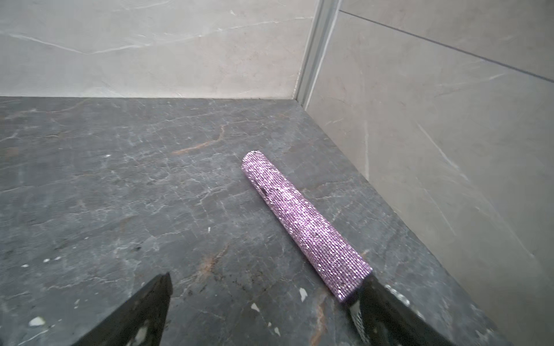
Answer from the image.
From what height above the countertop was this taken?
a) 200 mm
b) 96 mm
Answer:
a
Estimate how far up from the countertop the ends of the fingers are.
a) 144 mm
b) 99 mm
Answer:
b
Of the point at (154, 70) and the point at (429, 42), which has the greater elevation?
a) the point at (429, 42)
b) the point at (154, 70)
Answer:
a
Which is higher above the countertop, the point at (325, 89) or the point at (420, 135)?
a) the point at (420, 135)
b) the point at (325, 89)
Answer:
a
